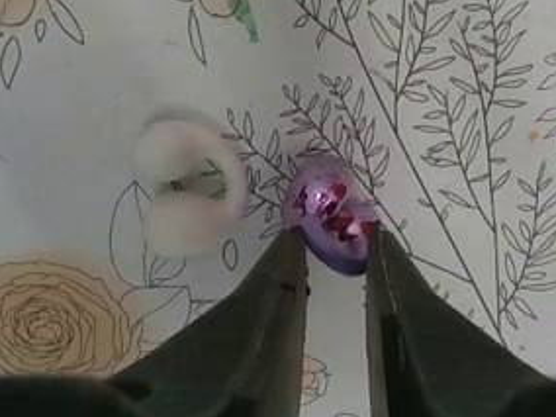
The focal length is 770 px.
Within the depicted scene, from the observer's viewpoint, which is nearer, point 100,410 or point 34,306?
point 100,410

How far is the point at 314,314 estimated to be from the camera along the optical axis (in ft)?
0.592

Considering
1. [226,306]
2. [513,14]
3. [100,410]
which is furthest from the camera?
[513,14]

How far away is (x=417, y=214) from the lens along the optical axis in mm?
169

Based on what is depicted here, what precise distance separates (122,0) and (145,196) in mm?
42

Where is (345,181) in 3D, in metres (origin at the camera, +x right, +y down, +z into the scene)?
(0.015, -0.006, 0.165)

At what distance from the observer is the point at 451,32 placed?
0.496 feet

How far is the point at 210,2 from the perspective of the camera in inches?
5.92

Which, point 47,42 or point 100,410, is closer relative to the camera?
point 100,410

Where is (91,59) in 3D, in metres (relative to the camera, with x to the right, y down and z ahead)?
(-0.037, -0.030, 0.156)

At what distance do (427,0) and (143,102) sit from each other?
6.1cm

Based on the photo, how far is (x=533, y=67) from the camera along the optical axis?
154 mm

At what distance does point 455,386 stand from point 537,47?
0.098 metres

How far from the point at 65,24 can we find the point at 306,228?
0.063m

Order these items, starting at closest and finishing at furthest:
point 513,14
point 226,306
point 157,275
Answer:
point 226,306 → point 513,14 → point 157,275

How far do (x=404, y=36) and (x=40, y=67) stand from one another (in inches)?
2.89

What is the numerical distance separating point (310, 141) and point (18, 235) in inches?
2.65

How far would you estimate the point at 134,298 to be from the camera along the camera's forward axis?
18.0cm

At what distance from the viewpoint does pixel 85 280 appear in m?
0.178

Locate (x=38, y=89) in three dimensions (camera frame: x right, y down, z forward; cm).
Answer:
(-4.8, -2.4, 15.9)

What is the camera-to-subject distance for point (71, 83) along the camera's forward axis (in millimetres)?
158

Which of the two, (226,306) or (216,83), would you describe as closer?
(226,306)

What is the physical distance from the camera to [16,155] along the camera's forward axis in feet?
0.543
